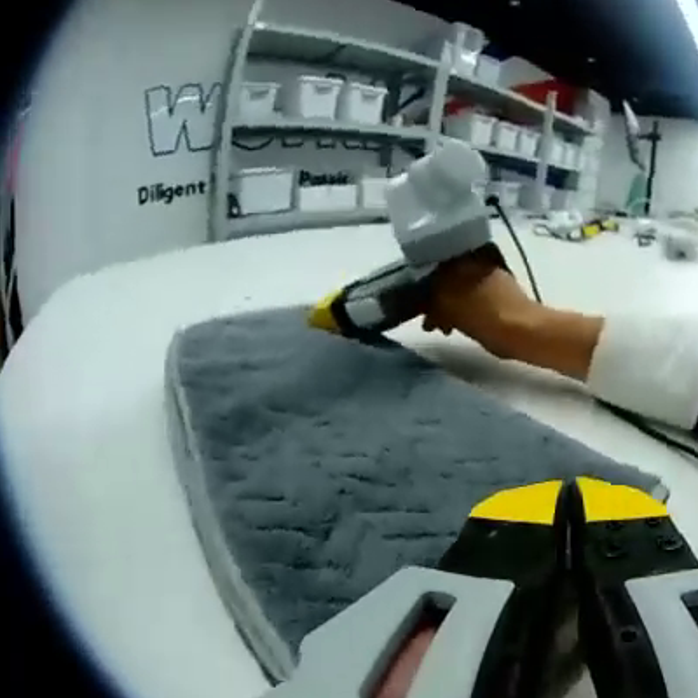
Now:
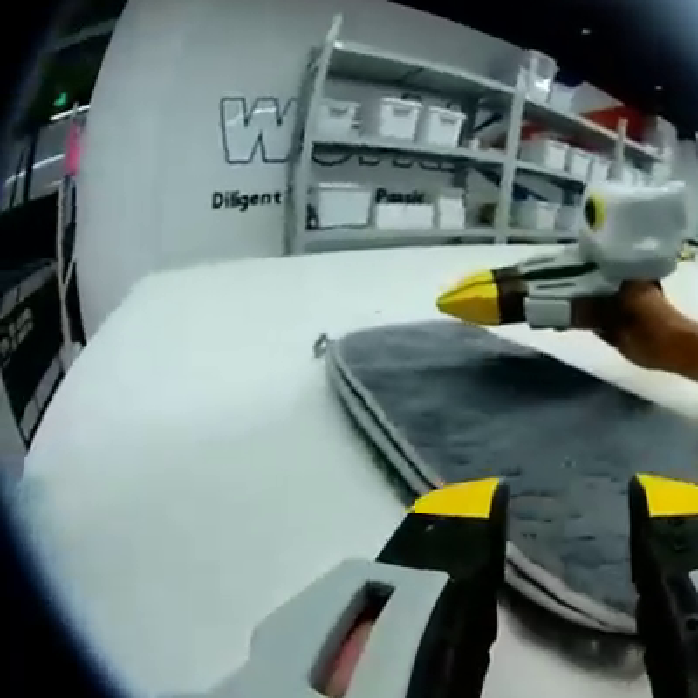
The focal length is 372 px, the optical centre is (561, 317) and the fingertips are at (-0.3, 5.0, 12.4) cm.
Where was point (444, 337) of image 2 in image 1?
[286, 327]
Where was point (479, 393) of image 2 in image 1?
[299, 391]
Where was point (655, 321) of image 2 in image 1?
[485, 310]
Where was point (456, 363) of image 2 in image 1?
[287, 357]
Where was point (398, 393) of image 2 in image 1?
[212, 392]
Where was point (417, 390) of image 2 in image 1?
[233, 388]
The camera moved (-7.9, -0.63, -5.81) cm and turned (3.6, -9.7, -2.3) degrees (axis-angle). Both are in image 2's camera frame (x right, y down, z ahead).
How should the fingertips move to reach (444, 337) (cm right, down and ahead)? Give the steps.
In image 1: (286, 327)
Lens distortion: too large to triangulate
Depth by eye ~ 34.5 cm
Right of the camera ~ -11.3 cm
Down from the camera ~ 1.9 cm
From the fingertips = (right, down, depth) - fingertips = (-11.3, 1.9, 34.5) - (-0.3, 5.0, 12.4) = (-11.0, -3.1, 22.1) cm
Is that point where the fingertips would close? no
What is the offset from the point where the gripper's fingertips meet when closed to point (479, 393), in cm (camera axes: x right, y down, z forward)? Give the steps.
In image 1: (299, 391)
Lens distortion: too large to triangulate
Depth by eye ~ 25.8 cm
Right of the camera ~ -5.9 cm
Down from the camera ~ 5.4 cm
From the fingertips = (right, down, depth) - fingertips = (-5.9, 5.4, 25.8) - (-0.3, 5.0, 12.4) = (-5.6, 0.4, 13.4) cm
Is that point where the fingertips would close? no
